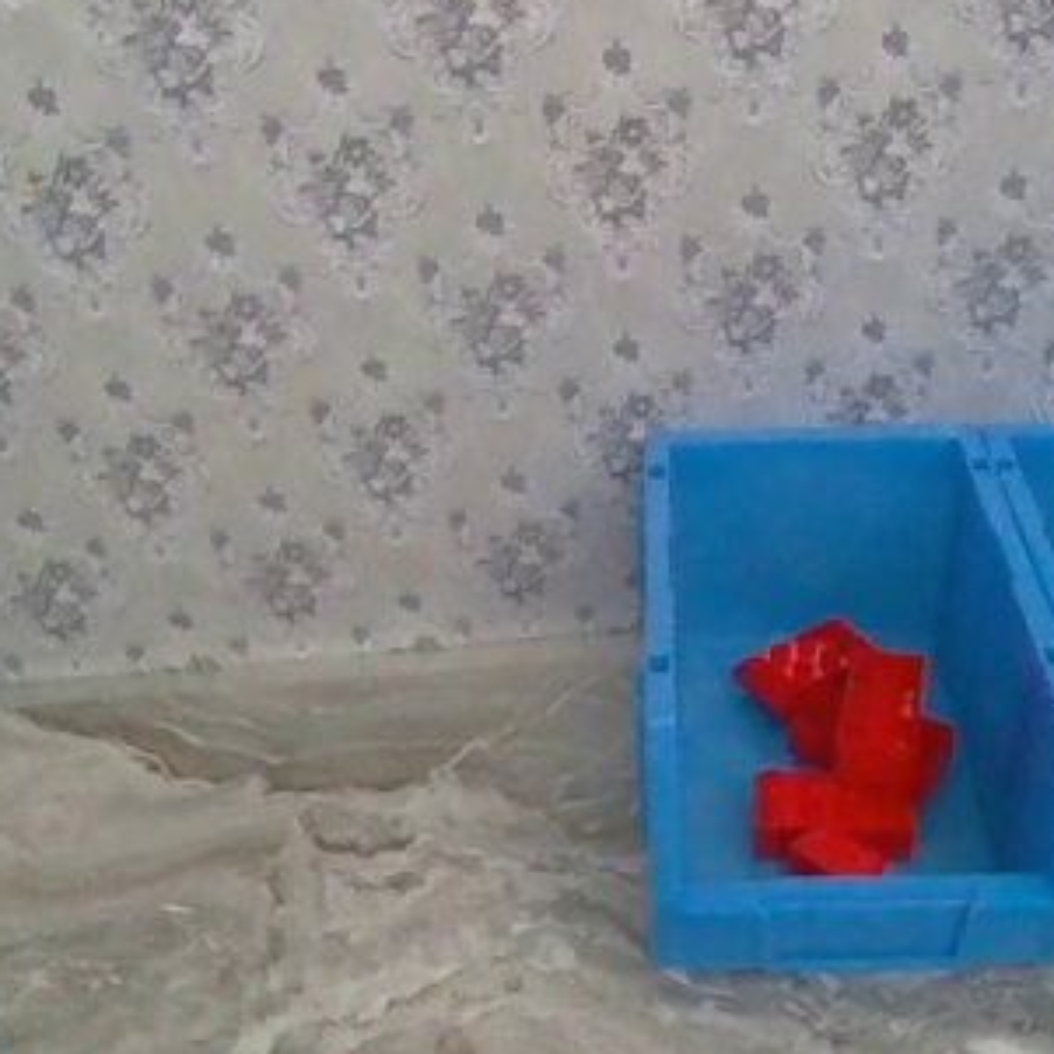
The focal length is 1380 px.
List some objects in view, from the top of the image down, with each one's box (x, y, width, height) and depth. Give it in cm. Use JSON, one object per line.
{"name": "red toy brick", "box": [732, 616, 140, 105], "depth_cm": 62.5}
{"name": "red toy brick", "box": [833, 648, 91, 147], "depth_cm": 55.4}
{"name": "red toy brick", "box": [914, 718, 38, 84], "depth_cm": 58.6}
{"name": "red toy brick", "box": [753, 770, 161, 88], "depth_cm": 55.9}
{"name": "red toy brick", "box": [788, 826, 98, 49], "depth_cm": 52.7}

